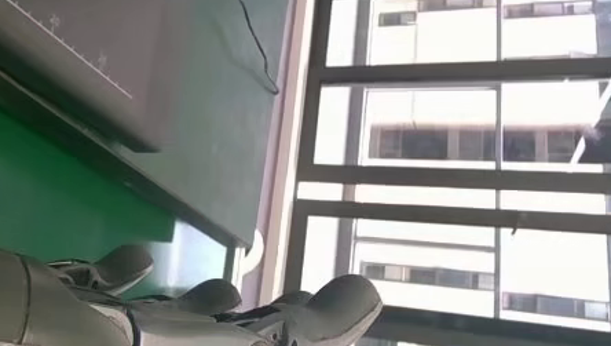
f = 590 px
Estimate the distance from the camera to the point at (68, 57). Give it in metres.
0.31
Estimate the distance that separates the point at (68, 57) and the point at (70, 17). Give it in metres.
0.02
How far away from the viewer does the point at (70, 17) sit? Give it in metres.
0.31
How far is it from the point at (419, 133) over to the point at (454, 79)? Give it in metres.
0.31
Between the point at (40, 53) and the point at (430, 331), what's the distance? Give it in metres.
2.57
